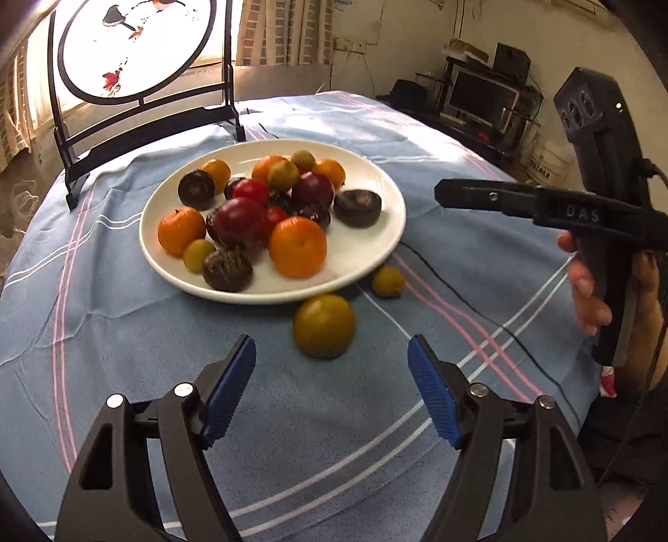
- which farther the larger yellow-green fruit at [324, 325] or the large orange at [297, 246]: large orange
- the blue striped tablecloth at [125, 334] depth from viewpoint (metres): 0.15
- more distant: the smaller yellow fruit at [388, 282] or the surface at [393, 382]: smaller yellow fruit at [388, 282]
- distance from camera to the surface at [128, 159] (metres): 0.33
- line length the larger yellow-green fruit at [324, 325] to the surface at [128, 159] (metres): 0.49
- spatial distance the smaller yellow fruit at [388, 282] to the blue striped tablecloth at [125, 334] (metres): 0.21
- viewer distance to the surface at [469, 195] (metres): 0.13
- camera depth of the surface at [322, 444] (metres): 0.12
